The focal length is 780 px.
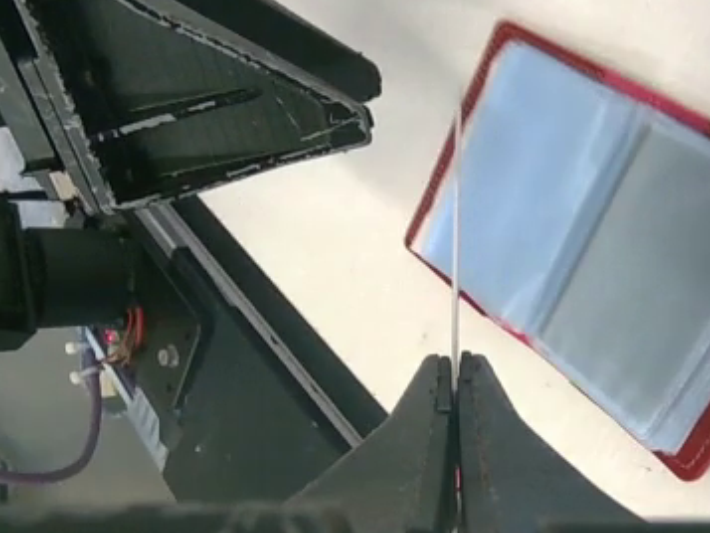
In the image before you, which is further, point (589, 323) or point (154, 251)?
point (154, 251)

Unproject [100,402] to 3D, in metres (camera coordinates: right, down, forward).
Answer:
(-0.177, 0.096, 0.571)

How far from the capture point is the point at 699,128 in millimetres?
237

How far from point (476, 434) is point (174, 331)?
40.3 centimetres

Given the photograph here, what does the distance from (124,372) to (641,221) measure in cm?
39.8

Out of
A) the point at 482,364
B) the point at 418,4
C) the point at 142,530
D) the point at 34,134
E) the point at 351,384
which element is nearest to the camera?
the point at 142,530

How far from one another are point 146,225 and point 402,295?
0.766ft

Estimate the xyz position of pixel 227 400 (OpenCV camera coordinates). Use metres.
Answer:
(-0.070, 0.076, 0.449)

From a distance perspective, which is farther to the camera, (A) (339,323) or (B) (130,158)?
(A) (339,323)

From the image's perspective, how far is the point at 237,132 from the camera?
23.8cm

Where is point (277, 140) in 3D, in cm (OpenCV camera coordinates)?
(-2.3, -3.8, 23.8)

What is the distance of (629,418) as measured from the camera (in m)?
0.247

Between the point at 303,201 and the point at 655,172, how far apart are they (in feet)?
0.661

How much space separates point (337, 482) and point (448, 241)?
0.240 meters

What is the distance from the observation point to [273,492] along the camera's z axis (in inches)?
16.34

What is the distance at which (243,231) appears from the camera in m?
0.444

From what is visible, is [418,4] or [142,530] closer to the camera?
[142,530]

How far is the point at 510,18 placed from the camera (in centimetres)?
30.1

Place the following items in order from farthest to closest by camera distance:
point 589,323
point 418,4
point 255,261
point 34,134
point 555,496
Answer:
point 255,261 → point 418,4 → point 589,323 → point 34,134 → point 555,496

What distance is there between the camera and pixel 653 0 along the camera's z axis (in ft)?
0.834

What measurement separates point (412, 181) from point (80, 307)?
9.72 inches

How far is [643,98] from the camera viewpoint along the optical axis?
0.254 metres

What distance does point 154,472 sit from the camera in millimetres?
519
